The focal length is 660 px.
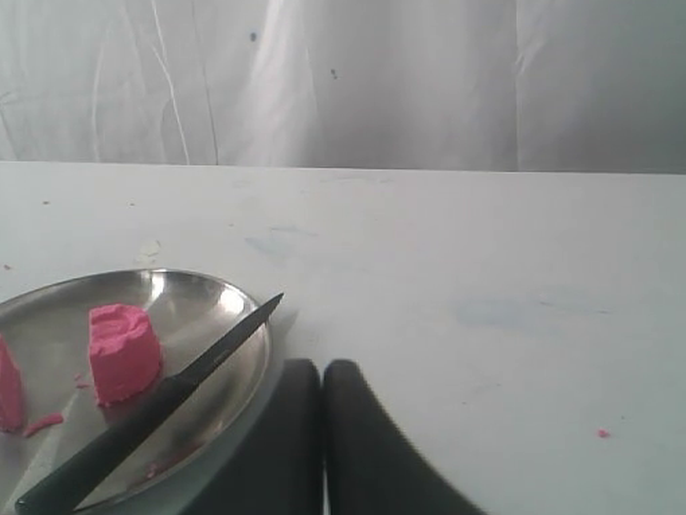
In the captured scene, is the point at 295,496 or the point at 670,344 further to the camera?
the point at 670,344

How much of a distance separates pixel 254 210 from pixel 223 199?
5.2 centimetres

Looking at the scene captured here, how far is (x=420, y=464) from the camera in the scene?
8.0 centimetres

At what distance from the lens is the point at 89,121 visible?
977 millimetres

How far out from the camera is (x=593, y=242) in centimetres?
58.5

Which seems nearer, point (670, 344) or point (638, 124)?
point (670, 344)

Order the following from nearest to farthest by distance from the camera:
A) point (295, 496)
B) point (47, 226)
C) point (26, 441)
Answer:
point (295, 496) → point (26, 441) → point (47, 226)

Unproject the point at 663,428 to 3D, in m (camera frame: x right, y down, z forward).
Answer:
(0.178, 0.095, 0.387)

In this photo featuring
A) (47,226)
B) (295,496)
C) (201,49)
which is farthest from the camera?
(201,49)

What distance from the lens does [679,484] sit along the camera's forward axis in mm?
352

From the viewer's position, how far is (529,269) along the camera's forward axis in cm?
55.2

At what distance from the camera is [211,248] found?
62.3cm

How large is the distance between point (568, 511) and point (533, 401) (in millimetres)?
81

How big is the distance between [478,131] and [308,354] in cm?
74.0

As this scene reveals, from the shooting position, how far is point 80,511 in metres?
0.33

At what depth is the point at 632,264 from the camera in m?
0.55

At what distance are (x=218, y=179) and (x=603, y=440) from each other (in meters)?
0.53

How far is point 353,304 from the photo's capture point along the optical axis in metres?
0.52

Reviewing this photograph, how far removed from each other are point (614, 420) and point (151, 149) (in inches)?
30.01

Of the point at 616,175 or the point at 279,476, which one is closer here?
the point at 279,476

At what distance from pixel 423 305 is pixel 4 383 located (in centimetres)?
29.3

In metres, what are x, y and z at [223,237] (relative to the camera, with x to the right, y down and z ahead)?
(-0.116, -0.020, 0.642)

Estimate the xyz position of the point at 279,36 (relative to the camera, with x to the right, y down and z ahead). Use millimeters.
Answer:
(-81, -280, 830)
